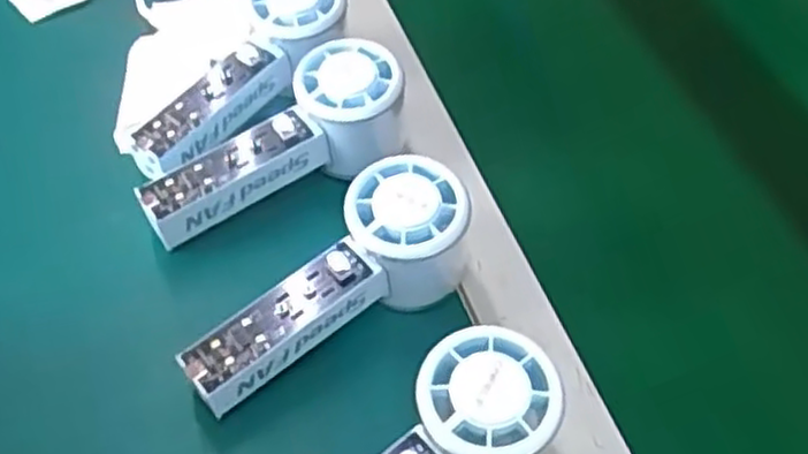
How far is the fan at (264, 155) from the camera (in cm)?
45.6
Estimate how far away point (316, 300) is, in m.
0.369
